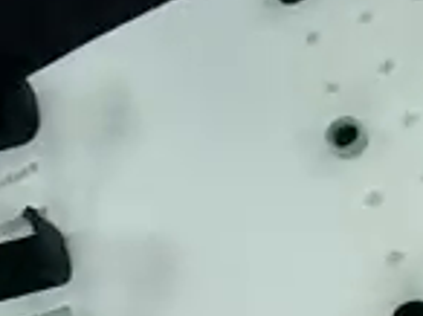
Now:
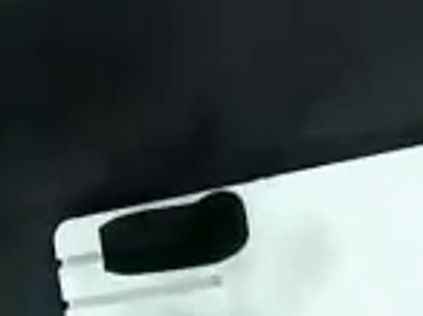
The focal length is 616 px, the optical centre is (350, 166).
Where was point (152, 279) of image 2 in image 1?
out of view
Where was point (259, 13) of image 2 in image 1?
out of view
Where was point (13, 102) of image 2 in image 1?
out of view
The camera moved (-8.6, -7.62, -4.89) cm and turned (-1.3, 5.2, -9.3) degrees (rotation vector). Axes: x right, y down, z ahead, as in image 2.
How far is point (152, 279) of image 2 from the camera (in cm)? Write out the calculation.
Match in image 1: out of view, so can't triangulate
Depth ≈ 25.9 cm
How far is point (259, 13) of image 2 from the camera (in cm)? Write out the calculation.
Match in image 1: out of view, so can't triangulate
Depth ≈ 28.8 cm
